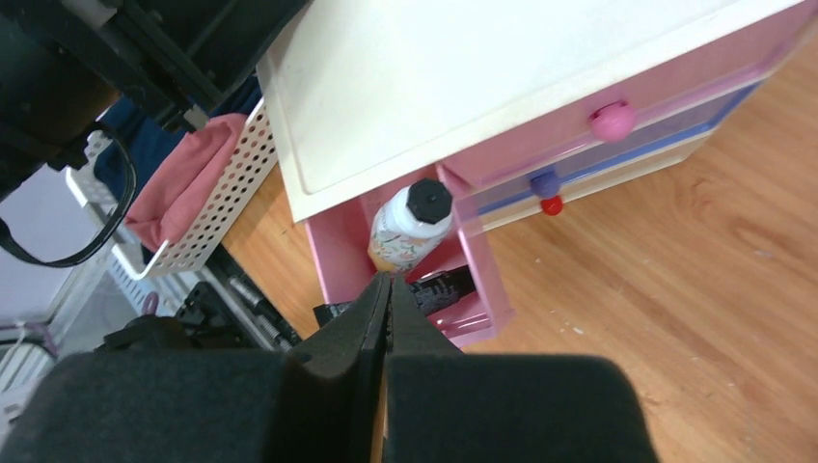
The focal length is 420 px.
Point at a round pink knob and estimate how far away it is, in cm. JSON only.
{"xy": [612, 121], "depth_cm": 18.3}
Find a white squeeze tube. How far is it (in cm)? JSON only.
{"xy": [413, 219], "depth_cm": 15.7}
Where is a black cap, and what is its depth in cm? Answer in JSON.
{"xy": [430, 197], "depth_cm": 15.3}
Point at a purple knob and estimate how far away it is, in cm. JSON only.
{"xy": [543, 182], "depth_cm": 26.9}
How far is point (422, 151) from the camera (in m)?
0.178
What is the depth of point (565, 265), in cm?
37.5
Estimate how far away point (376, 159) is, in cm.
18.7
